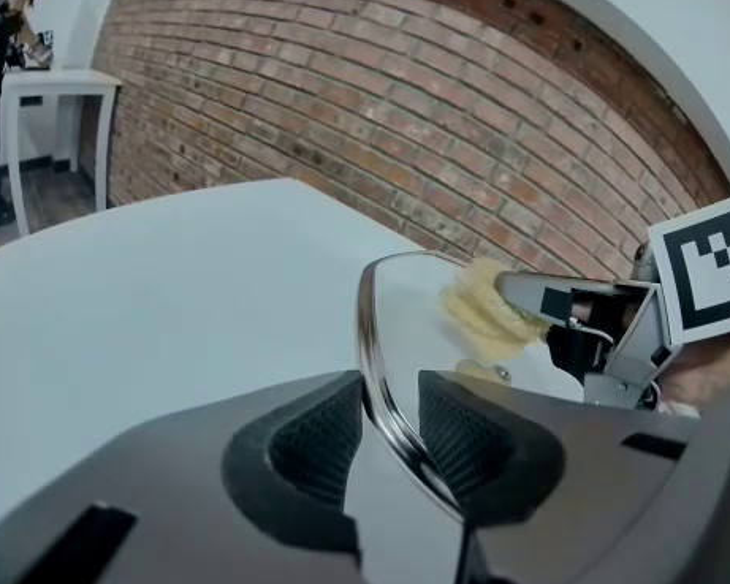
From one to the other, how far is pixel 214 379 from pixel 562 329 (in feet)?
0.83

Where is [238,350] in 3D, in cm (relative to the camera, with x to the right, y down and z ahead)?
(-9.1, 4.4, 16.4)

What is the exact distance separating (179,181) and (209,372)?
37.34 inches

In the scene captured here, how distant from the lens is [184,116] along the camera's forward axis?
1.972 feet

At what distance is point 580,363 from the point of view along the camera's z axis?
0.454 ft

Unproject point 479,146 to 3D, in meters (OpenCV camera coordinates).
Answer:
(0.258, -0.329, 0.444)

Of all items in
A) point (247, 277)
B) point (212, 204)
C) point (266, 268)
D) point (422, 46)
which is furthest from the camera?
point (422, 46)

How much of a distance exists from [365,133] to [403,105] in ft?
0.38

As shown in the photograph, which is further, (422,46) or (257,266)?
(422,46)

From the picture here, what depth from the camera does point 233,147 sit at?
1.998 feet

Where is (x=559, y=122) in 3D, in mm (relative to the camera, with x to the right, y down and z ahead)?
(444, -376, 357)

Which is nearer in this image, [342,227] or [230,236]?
[230,236]

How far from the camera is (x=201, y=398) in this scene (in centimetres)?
13.1

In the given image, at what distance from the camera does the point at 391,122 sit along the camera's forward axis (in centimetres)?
47.2

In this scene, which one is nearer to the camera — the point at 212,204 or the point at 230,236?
the point at 230,236

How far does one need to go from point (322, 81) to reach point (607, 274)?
0.93m

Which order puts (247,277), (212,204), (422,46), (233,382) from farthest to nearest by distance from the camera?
1. (422,46)
2. (212,204)
3. (247,277)
4. (233,382)

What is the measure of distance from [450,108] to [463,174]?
16.0 cm

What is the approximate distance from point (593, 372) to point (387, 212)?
535 mm

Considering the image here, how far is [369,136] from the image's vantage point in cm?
50.1

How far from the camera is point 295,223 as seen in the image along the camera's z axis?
0.33 m

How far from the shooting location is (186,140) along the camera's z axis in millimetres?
641

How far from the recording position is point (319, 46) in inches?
16.44
